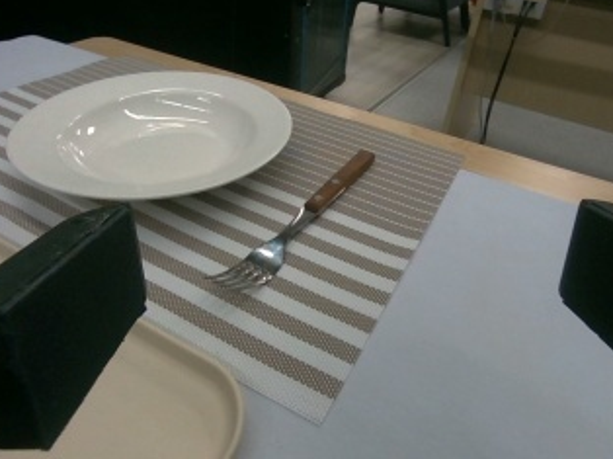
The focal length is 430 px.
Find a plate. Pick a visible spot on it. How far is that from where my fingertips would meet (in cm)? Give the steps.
Where the fingertips would meet: at (354, 249), depth ≈ 11.2 cm
Plate: at (147, 131), depth ≈ 38.5 cm
Ahead = object depth - fingertip depth = 38.5 - 11.2 = 27.3 cm
Right of the fingertips ≈ -16.7 cm
Down from the fingertips ≈ -9.1 cm
Total distance = √(ahead² + right² + down²) = √(27.3² + (-16.7)² + (-9.1)²) = 33.3 cm
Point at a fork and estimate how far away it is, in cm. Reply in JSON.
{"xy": [293, 225], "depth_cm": 30.3}
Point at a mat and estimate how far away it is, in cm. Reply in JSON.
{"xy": [358, 284], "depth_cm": 26.9}
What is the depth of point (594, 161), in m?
1.988
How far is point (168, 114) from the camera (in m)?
0.401
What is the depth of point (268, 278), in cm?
26.7
